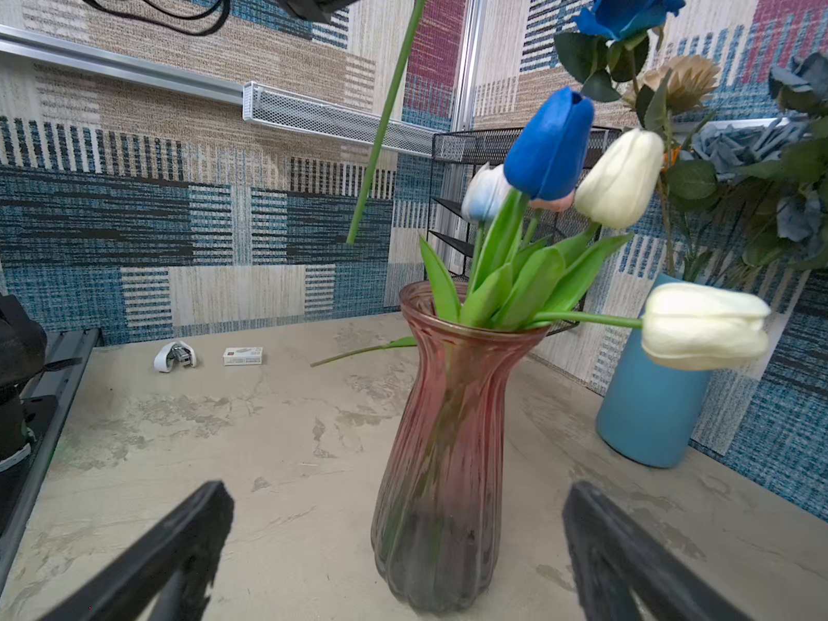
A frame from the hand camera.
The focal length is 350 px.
need to line up on the pink vase at <435, 520>, how much each way
1) 1.1 inches to the left, then 5.8 inches down
2) 1.1 inches to the right, then 5.8 inches up
3) 1.1 inches to the right, then 5.8 inches down
4) 1.1 inches to the left, then 5.8 inches up
3)
What would it take, sideways and vertically, for the arm to point at the white tulip at <701, 333>?
1) 5.0 inches to the right, then 0.5 inches up
2) 5.0 inches to the left, then 0.5 inches up
1)
Would the gripper have to move left or right to meet the blue vase at <653, 402>?
1) left
2) right
2)
Along the gripper's pointing direction, would the pink vase at <435, 520> lie beyond a 8 inches advance?
1) No
2) Yes
1)
Quick one: depth of the blue vase at <653, 402>?
1) 28.7 inches
2) 16.2 inches
3) 9.2 inches
2)
How far away along the pointing direction is the white tulip at <701, 333> from the gripper fingertips?
1) 2.4 inches
2) 1.6 inches
1)
